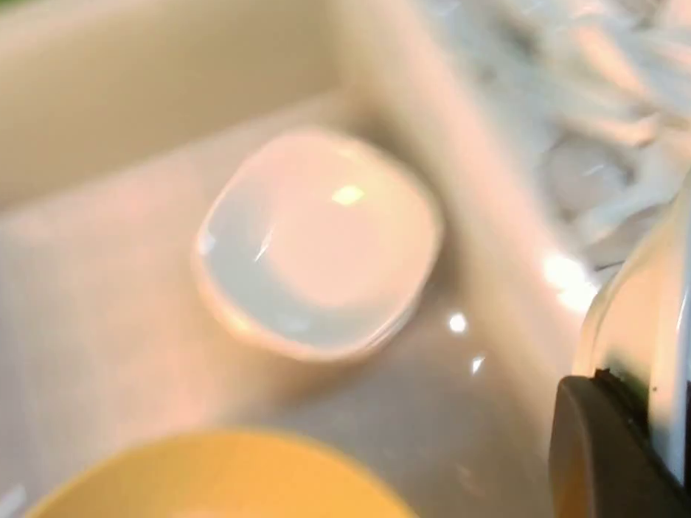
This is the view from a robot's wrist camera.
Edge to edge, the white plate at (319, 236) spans 12.8 cm.
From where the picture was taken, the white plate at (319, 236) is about 38.5 cm away.
